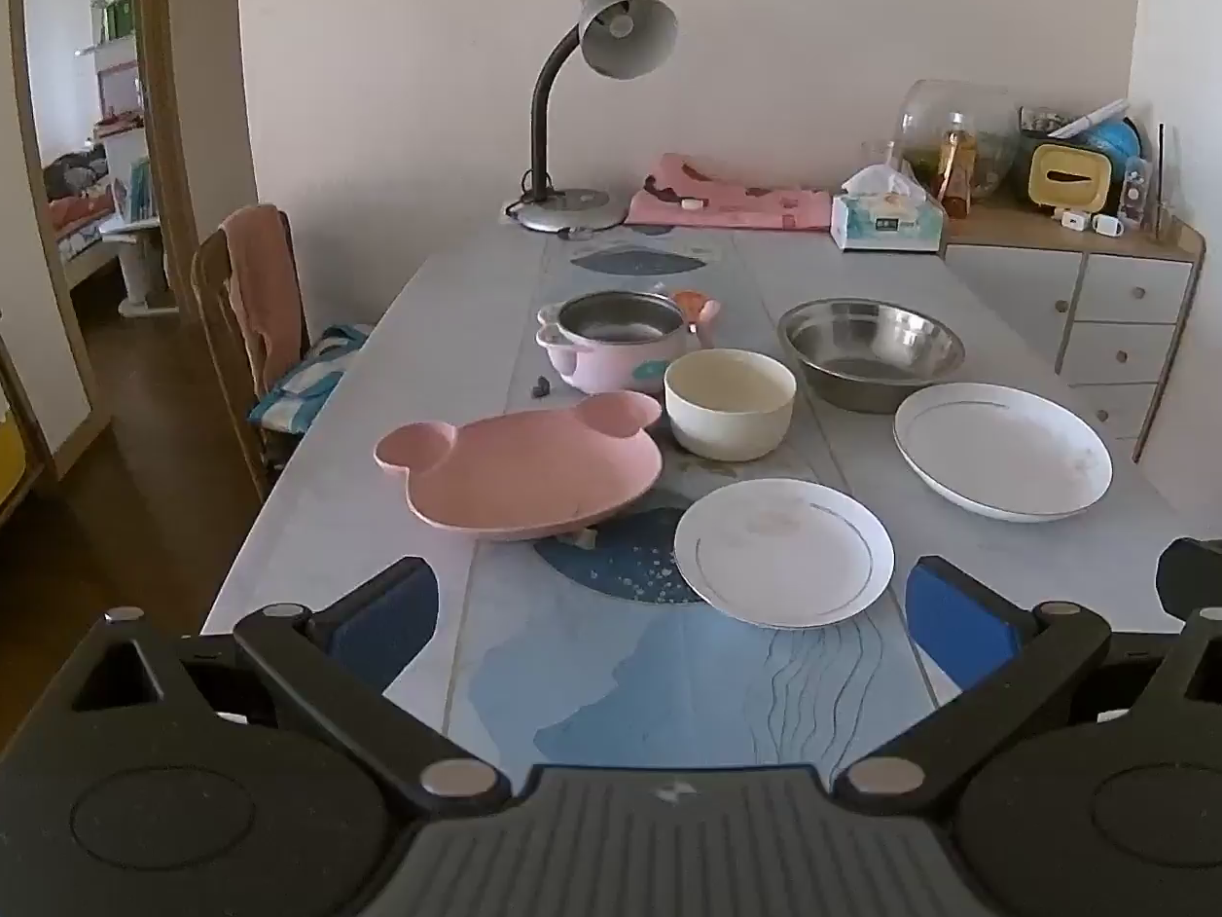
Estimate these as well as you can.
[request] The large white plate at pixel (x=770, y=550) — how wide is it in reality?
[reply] 155 millimetres
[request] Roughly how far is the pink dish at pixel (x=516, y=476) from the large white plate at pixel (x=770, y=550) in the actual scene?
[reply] 207 millimetres
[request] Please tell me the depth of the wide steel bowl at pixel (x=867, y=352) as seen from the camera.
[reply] 756 millimetres
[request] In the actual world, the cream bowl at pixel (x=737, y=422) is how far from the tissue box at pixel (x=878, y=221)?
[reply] 608 millimetres
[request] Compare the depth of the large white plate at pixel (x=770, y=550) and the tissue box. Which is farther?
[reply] the tissue box
